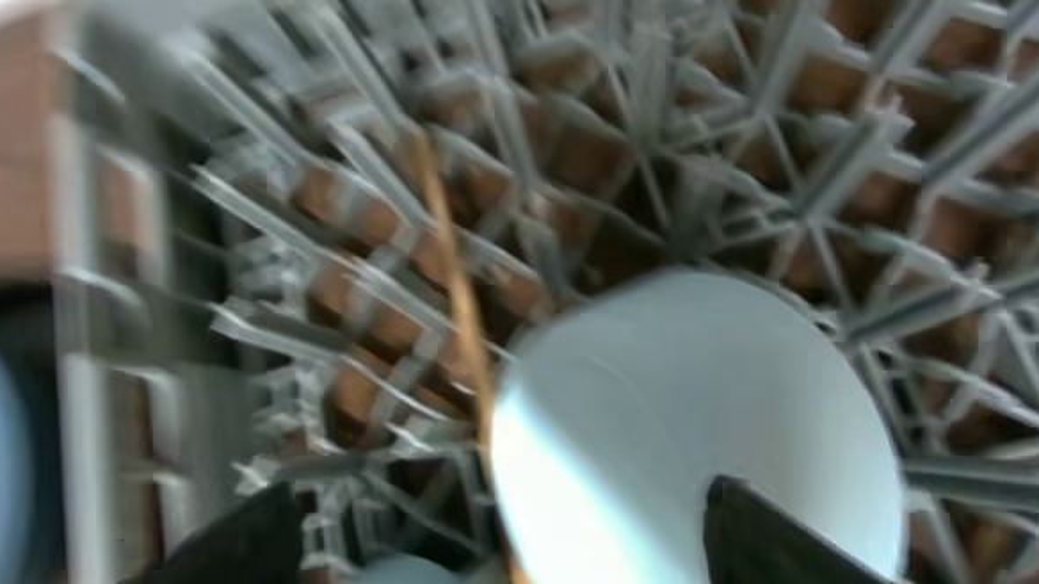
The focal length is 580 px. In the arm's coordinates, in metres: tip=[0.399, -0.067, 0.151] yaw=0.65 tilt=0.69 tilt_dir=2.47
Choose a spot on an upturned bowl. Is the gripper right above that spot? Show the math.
Upturned bowl: at (691, 444)
Going straight down, the gripper lands at: (536, 501)
Error right in the image ≈ 0.039 m
Error up in the image ≈ 0.014 m
Image right, in the arm's axes = (cos(yaw), sin(yaw)) = (cos(0.65), sin(0.65)) = (0.796, 0.605)
Image up, in the arm's axes = (-sin(yaw), cos(yaw)) = (-0.605, 0.796)
Move = error right · image right + error up · image up = 0.039 · (0.796, 0.605) + 0.014 · (-0.605, 0.796) = (0.023, 0.035) m
Target = tip + move = (0.399, -0.067) + (0.023, 0.035) = (0.422, -0.032) m
Distance to move = √(0.023² + 0.035²) = 0.042 m
Lined up (within 0.02 m)? 0.042 ≥ 0.02, so no
